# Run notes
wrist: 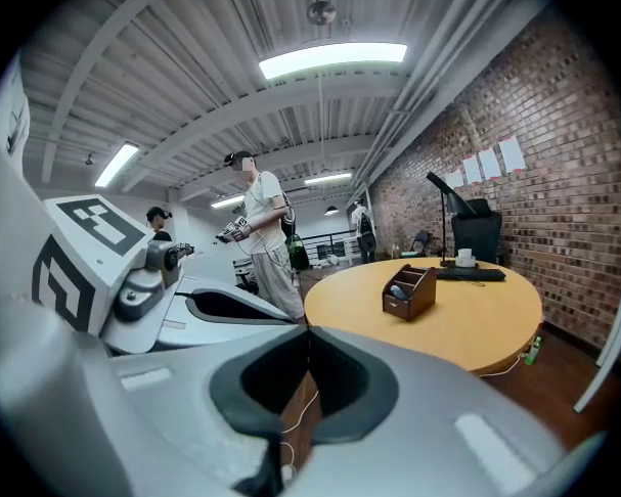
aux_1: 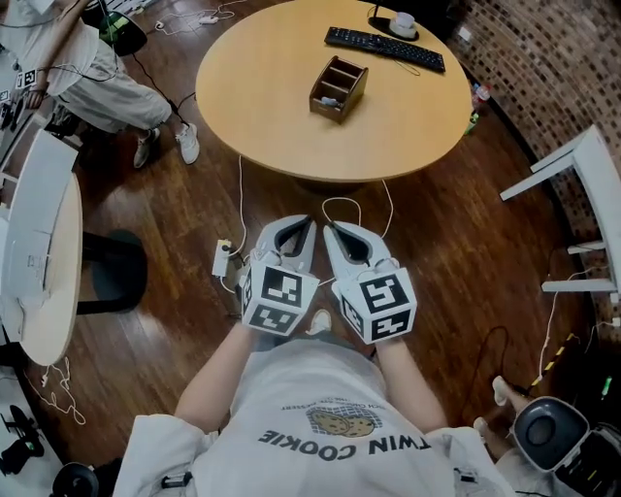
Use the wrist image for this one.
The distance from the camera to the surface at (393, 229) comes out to 3.7 metres.
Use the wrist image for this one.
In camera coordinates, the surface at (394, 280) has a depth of 0.5 metres.
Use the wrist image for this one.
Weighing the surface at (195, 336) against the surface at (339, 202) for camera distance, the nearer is the surface at (195, 336).
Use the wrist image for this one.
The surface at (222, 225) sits 4.8 metres from the camera.
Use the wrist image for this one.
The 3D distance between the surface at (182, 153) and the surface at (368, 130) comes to 3.7 metres.
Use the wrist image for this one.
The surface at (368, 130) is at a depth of 2.7 metres.
